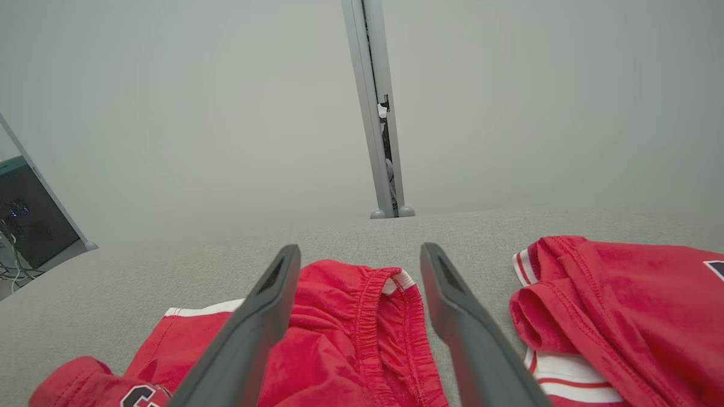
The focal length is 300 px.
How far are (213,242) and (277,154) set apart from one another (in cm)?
30.4

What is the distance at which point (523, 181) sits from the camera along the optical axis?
670 millimetres

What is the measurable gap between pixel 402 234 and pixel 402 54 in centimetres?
39.1

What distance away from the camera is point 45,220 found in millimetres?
1475

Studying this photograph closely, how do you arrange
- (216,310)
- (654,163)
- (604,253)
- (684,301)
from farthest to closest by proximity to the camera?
(654,163) → (216,310) → (604,253) → (684,301)

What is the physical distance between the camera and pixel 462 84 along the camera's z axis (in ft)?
1.987

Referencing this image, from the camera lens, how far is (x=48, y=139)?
0.777 metres

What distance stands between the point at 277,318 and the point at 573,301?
0.685ft

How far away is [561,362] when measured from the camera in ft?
0.600

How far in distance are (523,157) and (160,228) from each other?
3.229 ft

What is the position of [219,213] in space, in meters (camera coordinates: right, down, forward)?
(-0.394, 0.028, 0.814)

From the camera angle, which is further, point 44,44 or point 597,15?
point 44,44

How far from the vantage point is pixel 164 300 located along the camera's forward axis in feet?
1.100

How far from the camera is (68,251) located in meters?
1.525

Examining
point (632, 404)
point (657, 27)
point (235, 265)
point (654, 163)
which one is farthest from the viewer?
point (654, 163)

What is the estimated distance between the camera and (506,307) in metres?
0.243

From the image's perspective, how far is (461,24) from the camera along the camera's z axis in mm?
563

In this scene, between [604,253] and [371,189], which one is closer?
[604,253]

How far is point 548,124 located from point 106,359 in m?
0.774

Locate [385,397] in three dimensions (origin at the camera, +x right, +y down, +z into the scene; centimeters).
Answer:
(1.5, 12.2, 17.9)

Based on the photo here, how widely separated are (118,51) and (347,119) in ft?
1.737

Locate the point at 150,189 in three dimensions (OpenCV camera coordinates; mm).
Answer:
(-582, -38, 809)

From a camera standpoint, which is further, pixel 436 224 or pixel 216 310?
pixel 436 224
